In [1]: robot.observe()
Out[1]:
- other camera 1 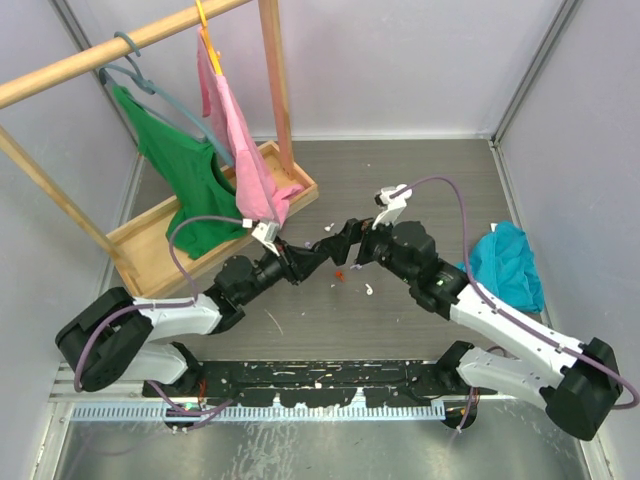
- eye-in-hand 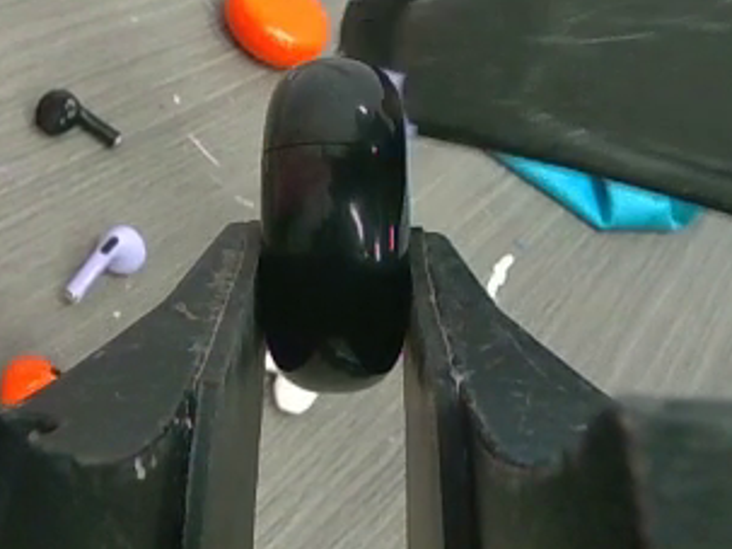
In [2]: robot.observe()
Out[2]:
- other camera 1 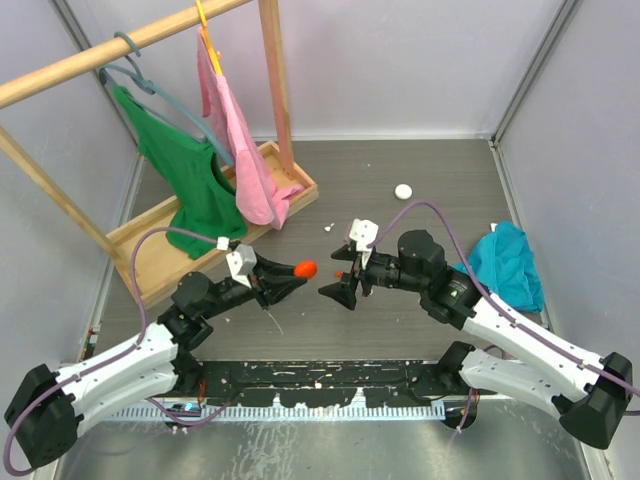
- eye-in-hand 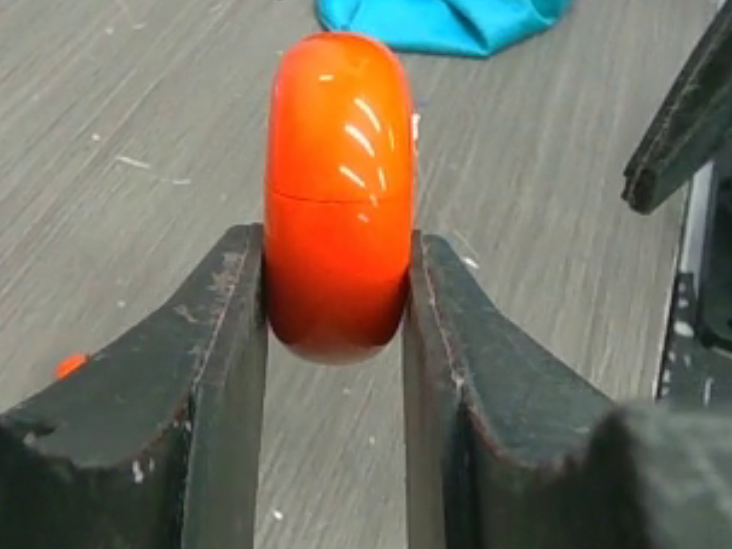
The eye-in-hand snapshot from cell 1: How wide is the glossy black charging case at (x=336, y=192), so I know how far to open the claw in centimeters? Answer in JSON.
{"value_cm": 1.9}

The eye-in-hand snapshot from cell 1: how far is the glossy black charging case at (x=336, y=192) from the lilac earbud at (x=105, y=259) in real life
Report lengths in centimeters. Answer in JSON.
{"value_cm": 20.6}

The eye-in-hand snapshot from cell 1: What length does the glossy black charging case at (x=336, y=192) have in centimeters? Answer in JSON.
{"value_cm": 4.6}

